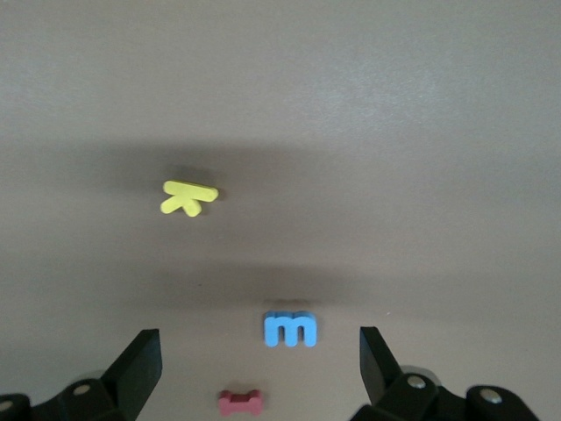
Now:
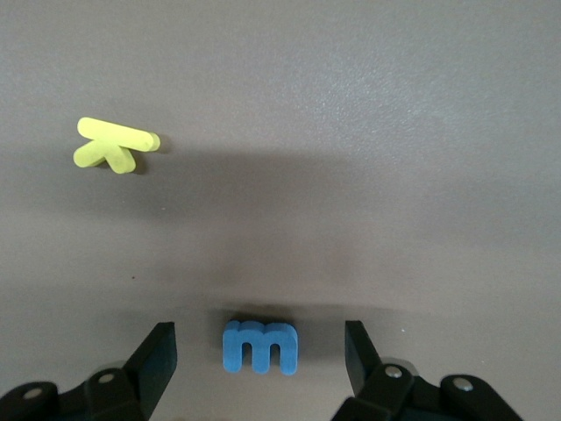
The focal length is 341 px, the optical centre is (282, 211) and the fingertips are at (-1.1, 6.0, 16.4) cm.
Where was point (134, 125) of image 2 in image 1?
[201, 183]
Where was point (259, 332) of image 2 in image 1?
[289, 318]
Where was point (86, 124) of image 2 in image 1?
[169, 184]
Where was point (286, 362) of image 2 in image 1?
[308, 338]
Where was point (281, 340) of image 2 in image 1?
[305, 323]
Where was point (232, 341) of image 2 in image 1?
[271, 325]
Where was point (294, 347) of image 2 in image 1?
[314, 327]
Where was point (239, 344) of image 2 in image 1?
[276, 327]
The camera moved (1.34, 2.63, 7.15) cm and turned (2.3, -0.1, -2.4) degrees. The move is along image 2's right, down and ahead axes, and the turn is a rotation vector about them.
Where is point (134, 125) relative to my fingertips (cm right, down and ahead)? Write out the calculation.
Match in image 1: (201, 183)
Lens distortion: small
Without the rotation = (201, 183) rotated by (-2.3, 0.1, 2.4) degrees = (203, 193)
Parallax in x = 203 - 134 = 69 px
Pixels from centre = 203 - 282 = -79 px
Depth = (focal length * move right - pixels from centre * move ahead) / parallax = (341 * 1.34 - (-79) * 7.15) / 69 = (456.94 - (-564.85)) / 69 = 1021.79 / 69 = 14.8 cm
Right of the camera = (x - centre x) * depth / focal length = (134 - 282) * 14.8 / 341 = -6.4 cm
Down from the camera = (y - centre y) * depth / focal length = (125 - 211) * 14.8 / 341 = -3.7 cm
Offset = (right, down, depth) - fingertips = (-6.4, -3.7, 14.8) - (-1.1, 6.0, 16.4) = (-5.3, -9.7, -1.6) cm
Between the fingers? no
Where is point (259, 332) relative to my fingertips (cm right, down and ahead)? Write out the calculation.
Match in image 1: (289, 318)
Lens distortion: small
Without the rotation = (289, 318) rotated by (-2.3, 0.1, 2.4) degrees = (285, 333)
Parallax in x = 285 - 259 = 26 px
Pixels from centre = 285 - 282 = 3 px
Depth = (focal length * move right - pixels from centre * move ahead) / parallax = (341 * 1.34 - 3 * 7.15) / 26 = (456.94 - 21.45) / 26 = 435.49 / 26 = 16.7 cm
Right of the camera = (x - centre x) * depth / focal length = (259 - 282) * 16.7 / 341 = -1.1 cm
Down from the camera = (y - centre y) * depth / focal length = (332 - 211) * 16.7 / 341 = 5.9 cm
Offset = (right, down, depth) - fingertips = (-1.1, 5.9, 16.7) - (-1.1, 6.0, 16.4) = (0.0, -0.1, 0.3) cm
Between the fingers? yes
